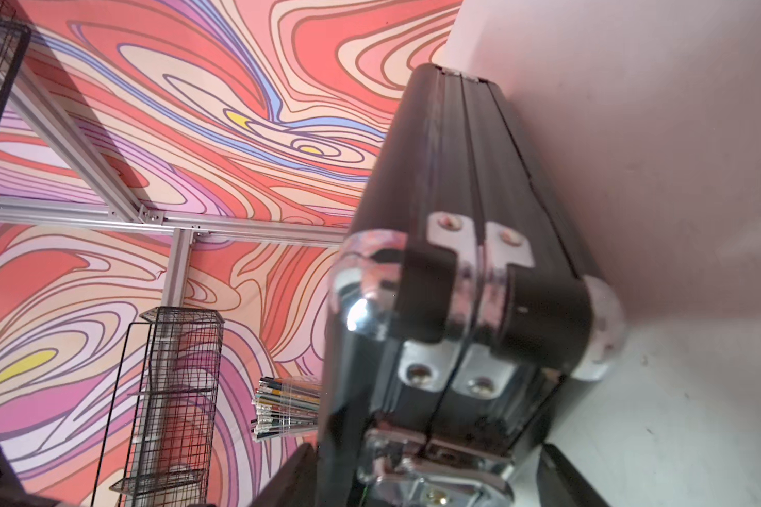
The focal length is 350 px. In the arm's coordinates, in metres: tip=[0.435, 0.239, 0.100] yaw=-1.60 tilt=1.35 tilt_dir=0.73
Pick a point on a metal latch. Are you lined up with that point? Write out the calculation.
Metal latch: pixel (428, 476)
Spot straight below the gripper: (429, 462)
Error right in the image ≈ 0.008 m
Error up in the image ≈ -0.002 m
Image right, in the arm's axes = (cos(yaw), sin(yaw)) = (cos(-1.60), sin(-1.60)) = (-0.029, -1.000)
Image up, in the arm's axes = (-sin(yaw), cos(yaw)) = (1.000, -0.029)
Move = error right × image right + error up × image up = 0.008 × (-0.029, -1.000) + (-0.002) × (1.000, -0.029) = (-0.002, -0.008) m
Goal = tip + move = (0.435, 0.239) + (-0.002, -0.008) = (0.433, 0.231) m
Length of the move = √((-0.002)² + (-0.008)²) = 0.008 m
Lined up (within 0.02 m)? 0.008 < 0.02, so yes
